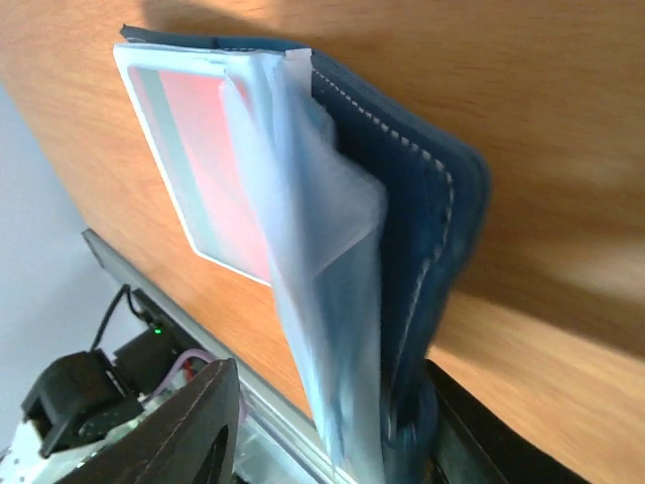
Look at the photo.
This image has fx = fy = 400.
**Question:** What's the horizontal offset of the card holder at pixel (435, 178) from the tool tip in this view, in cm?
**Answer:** Right by 2.1cm.

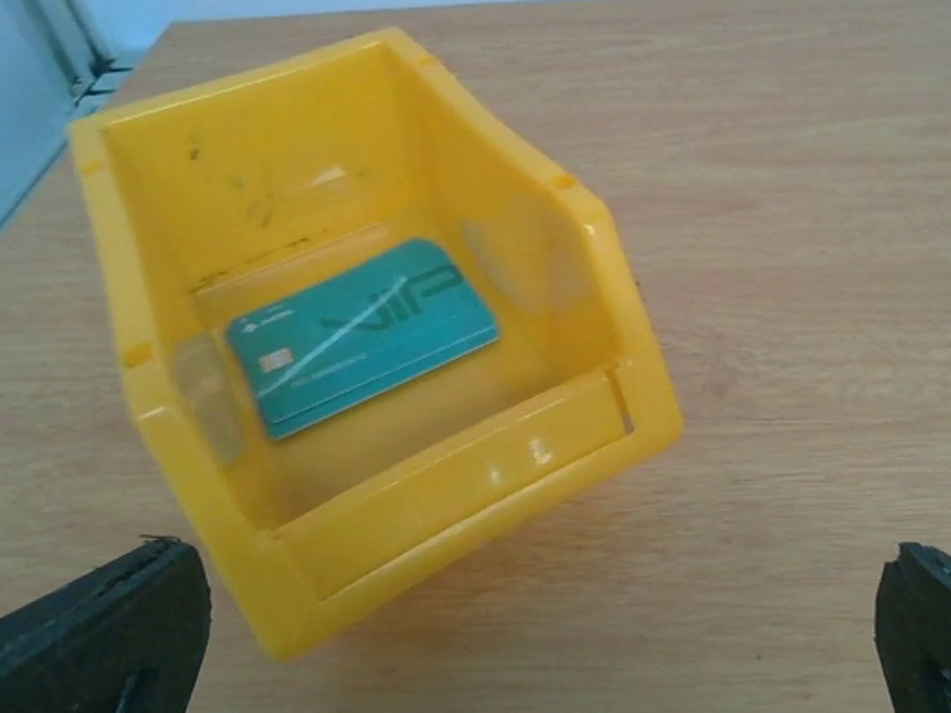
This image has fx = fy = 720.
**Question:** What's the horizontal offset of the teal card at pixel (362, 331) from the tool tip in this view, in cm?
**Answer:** Left by 6.7cm.

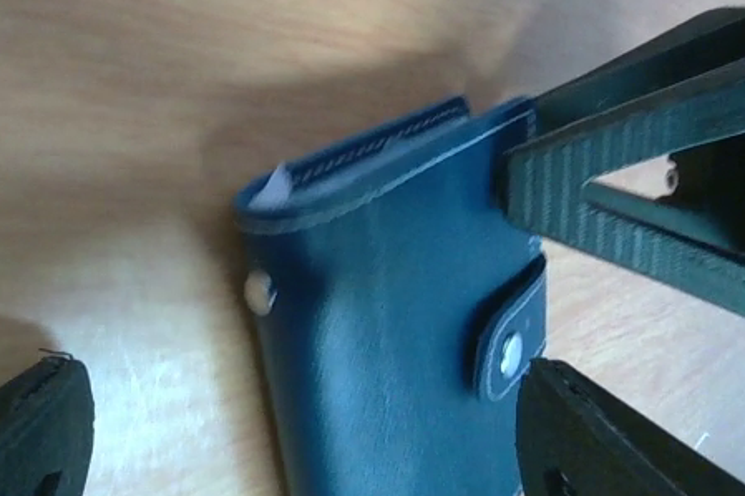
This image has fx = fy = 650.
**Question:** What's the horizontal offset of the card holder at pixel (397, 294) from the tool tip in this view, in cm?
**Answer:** Right by 1.7cm.

